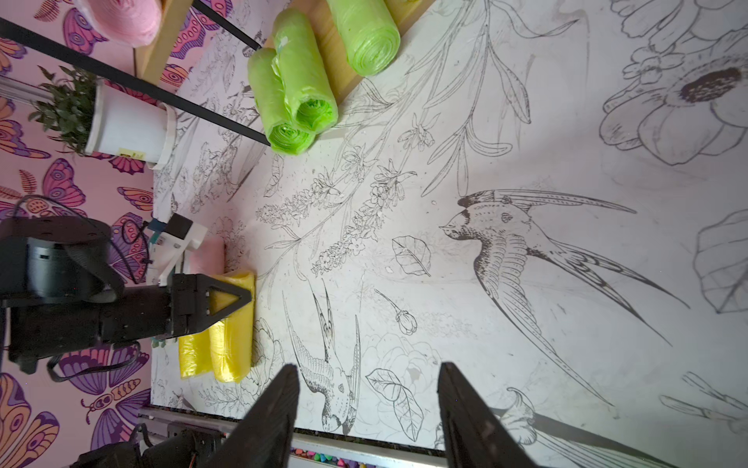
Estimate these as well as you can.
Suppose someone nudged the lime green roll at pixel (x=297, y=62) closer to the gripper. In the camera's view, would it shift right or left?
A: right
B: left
A: right
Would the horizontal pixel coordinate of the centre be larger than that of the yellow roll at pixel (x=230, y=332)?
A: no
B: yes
B: yes
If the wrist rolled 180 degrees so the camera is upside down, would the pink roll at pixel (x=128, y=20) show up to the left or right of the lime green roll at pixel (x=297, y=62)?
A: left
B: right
B: right
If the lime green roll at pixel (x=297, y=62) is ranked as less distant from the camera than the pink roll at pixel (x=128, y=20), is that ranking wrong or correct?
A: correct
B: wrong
B: wrong
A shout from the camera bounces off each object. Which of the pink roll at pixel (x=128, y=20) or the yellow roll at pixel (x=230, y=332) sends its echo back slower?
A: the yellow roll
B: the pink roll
A: the yellow roll
